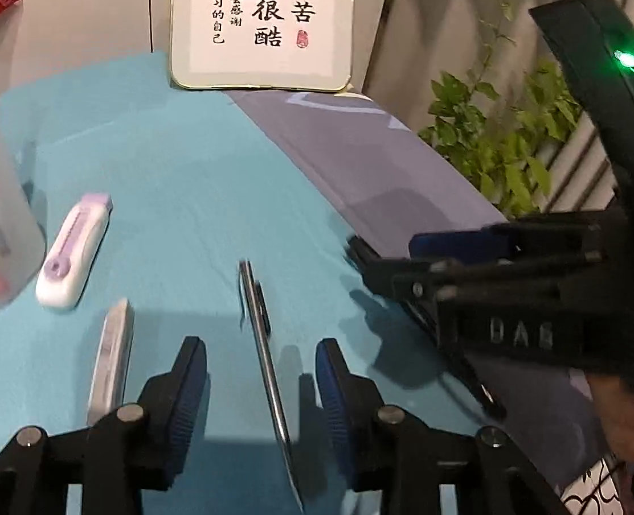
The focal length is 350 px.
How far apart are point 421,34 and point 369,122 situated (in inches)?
24.80

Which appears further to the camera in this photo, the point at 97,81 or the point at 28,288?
the point at 97,81

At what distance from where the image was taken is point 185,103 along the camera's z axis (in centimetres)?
28.9

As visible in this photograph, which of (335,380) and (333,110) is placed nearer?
(335,380)

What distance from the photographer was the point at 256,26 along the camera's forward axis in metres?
0.295

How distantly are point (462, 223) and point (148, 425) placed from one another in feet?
0.821

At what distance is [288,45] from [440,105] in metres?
0.331

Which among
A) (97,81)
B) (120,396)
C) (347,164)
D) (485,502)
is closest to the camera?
(485,502)

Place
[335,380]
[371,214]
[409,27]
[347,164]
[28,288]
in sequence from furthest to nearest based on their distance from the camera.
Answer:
1. [409,27]
2. [347,164]
3. [371,214]
4. [28,288]
5. [335,380]

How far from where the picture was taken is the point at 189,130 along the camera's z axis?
261mm

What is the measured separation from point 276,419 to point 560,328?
11.5 cm

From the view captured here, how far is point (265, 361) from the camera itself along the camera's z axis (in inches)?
6.01

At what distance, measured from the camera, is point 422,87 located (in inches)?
30.88

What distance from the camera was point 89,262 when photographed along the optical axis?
0.520 feet

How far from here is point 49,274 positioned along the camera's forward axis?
13.7 centimetres

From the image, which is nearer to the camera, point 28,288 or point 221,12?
point 28,288

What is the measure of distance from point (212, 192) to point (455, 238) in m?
0.152

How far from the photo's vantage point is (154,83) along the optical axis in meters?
0.308

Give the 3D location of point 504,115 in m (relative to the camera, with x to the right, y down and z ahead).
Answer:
(0.405, -0.292, 0.617)

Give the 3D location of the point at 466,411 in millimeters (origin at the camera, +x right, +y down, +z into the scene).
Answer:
(81, 79, 159)

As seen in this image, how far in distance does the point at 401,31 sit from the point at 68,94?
0.811m

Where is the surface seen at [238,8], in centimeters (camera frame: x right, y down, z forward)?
(-6.9, -25.2, 28.1)

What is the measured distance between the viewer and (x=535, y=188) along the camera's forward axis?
0.563m
